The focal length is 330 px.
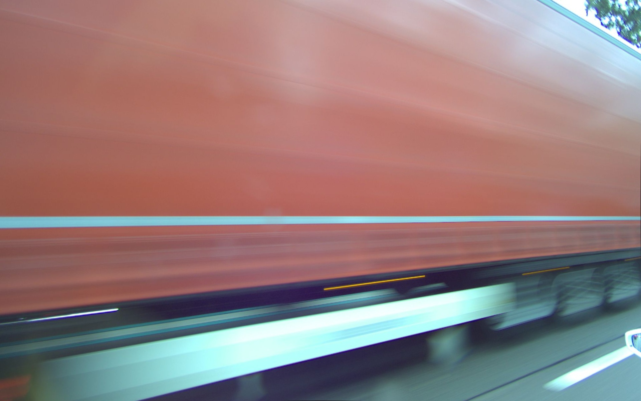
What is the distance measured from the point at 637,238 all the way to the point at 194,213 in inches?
263

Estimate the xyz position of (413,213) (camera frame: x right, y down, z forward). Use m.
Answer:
(0.78, 0.08, 2.83)

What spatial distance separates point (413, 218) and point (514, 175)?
1576 mm

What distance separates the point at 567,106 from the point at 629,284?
330cm

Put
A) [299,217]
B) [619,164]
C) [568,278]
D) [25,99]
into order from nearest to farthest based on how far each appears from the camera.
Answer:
[25,99]
[299,217]
[568,278]
[619,164]

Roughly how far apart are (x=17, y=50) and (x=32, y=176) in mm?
582

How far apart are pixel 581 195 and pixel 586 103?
1250 mm

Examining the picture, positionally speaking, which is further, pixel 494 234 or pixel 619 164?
pixel 619 164

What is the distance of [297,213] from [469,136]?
2019mm

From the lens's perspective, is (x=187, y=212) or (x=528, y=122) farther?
(x=528, y=122)

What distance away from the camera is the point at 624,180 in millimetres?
5076

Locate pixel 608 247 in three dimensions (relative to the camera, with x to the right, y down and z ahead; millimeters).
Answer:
(3862, 583, 4453)

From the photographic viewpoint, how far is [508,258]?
345cm

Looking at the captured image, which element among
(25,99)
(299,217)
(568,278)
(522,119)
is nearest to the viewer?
(25,99)

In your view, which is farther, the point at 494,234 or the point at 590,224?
the point at 590,224

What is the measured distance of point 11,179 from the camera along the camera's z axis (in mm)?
1559

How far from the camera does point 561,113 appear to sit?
4.17m

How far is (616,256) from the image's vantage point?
5156 millimetres

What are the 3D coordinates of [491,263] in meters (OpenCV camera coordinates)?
(1.84, 0.64, 3.58)

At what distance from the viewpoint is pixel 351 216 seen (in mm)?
2443

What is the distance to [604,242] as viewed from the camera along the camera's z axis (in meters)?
4.67

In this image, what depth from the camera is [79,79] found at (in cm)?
171

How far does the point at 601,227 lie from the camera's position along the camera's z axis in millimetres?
4651
